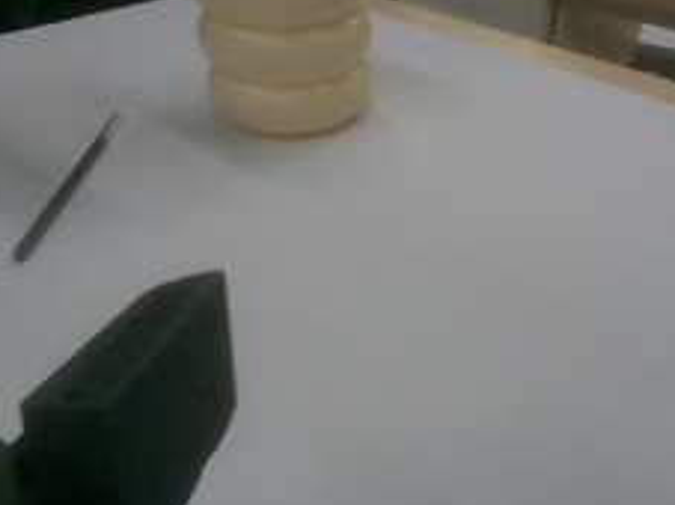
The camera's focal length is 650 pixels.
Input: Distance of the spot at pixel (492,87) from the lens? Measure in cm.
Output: 44.8 centimeters
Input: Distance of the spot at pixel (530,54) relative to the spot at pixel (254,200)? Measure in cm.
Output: 33.6 centimeters
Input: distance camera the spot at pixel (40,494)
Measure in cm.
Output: 6.8 centimeters
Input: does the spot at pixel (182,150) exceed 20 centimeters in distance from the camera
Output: yes
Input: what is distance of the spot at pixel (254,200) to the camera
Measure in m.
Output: 0.344 meters
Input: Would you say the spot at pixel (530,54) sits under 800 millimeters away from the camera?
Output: yes
